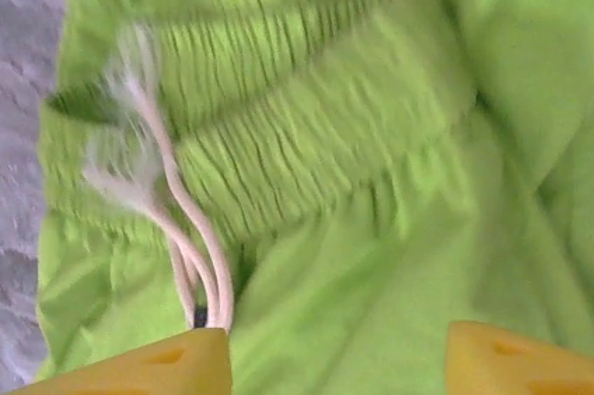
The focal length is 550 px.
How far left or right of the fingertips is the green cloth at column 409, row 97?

With respect to the gripper tips, the lateral displacement of the green cloth at column 409, row 97 is 2.4 cm right.

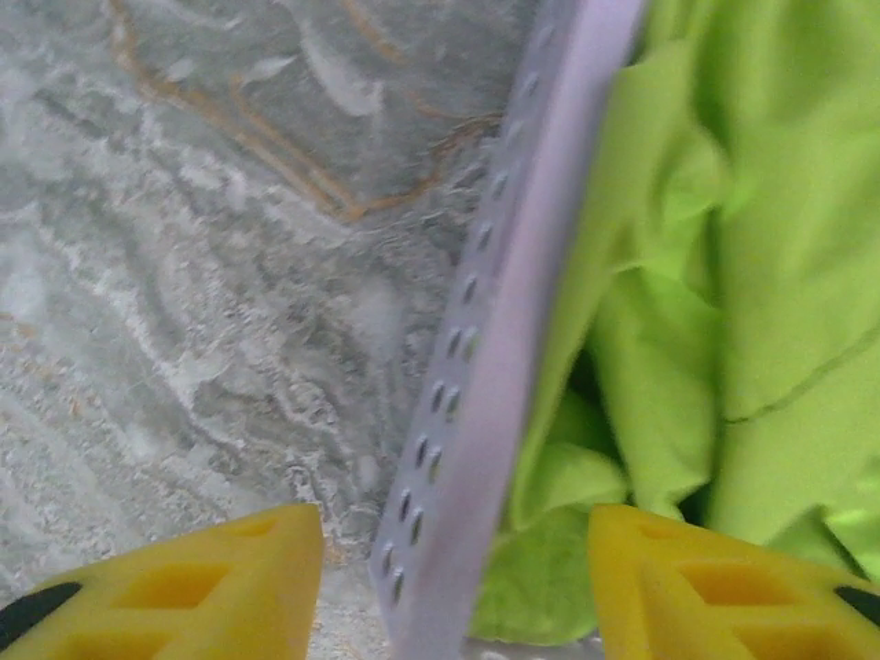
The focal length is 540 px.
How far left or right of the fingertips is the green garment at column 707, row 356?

With respect to the gripper tips, the lateral displacement of the green garment at column 707, row 356 is 5.5 cm right.

